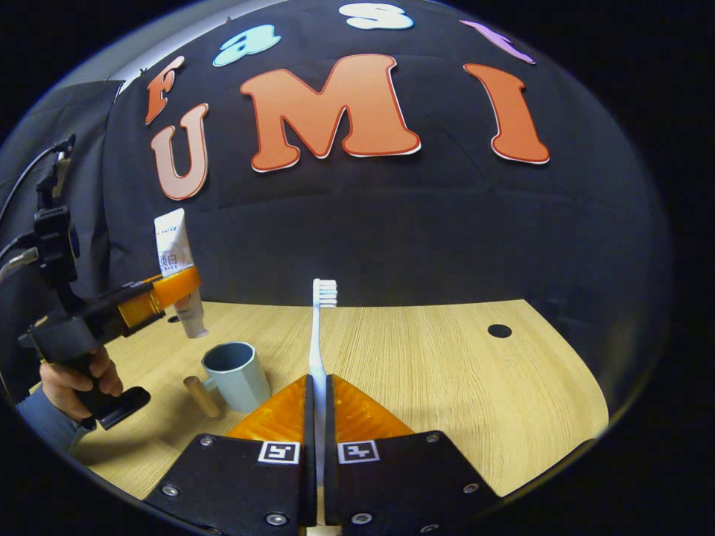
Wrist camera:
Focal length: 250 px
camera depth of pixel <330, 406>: 9.7cm.
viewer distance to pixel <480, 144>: 35.0cm.
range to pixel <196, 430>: 18.4cm.
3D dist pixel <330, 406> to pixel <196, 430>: 26.0cm.
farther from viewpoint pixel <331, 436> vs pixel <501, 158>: Pixel <501, 158>.
